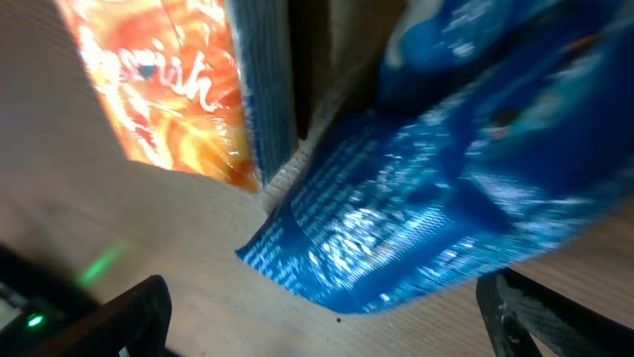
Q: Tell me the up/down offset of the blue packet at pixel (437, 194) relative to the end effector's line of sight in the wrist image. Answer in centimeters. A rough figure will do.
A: up: 4
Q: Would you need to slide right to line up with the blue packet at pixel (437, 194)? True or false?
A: true
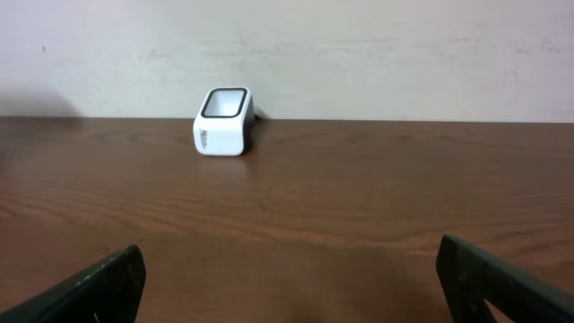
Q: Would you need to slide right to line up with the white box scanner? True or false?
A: false
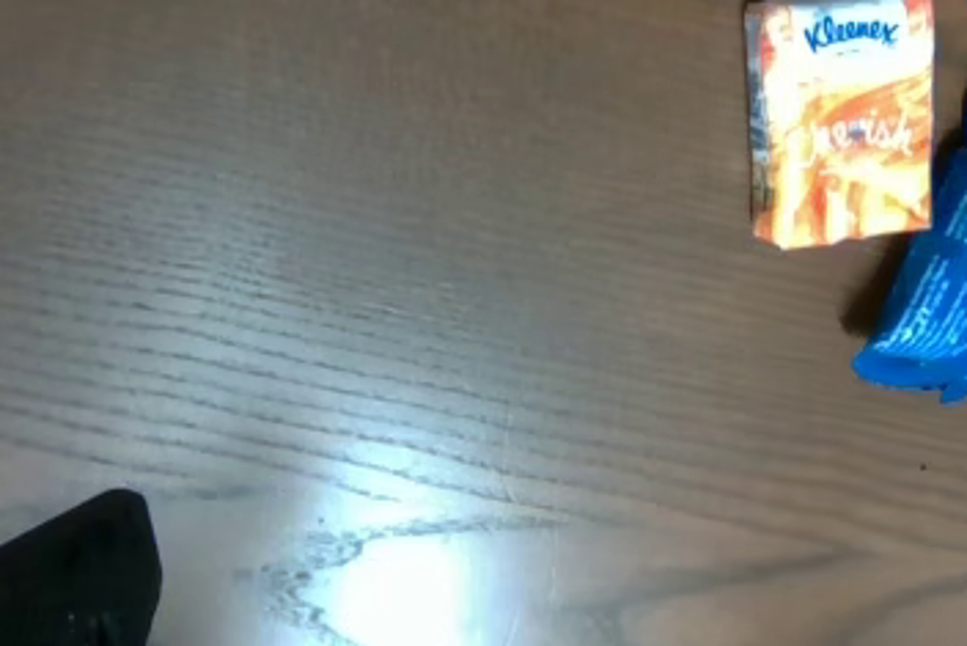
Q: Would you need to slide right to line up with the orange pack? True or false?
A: true
